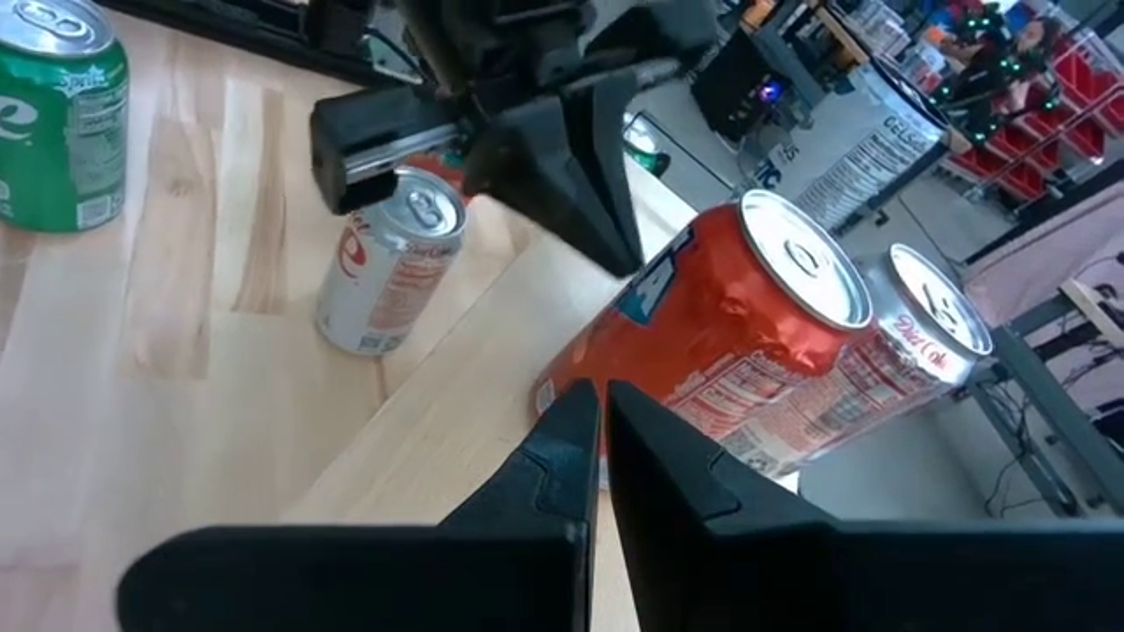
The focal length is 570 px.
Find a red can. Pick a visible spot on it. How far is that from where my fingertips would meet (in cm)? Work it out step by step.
Where the fingertips would meet: pixel (614, 407), depth ≈ 10.9 cm
Red can: pixel (731, 322), depth ≈ 16.3 cm
Ahead = object depth - fingertip depth = 16.3 - 10.9 = 5.4 cm
Right of the fingertips ≈ 3.9 cm
Down from the fingertips ≈ -1.5 cm
Straight-line distance = √(ahead² + right² + down²) = √(5.4² + 3.9² + (-1.5)²) = 6.8 cm
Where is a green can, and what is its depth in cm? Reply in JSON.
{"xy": [64, 64], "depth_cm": 25.5}
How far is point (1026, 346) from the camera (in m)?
2.399
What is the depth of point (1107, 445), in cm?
216.9
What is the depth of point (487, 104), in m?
0.214
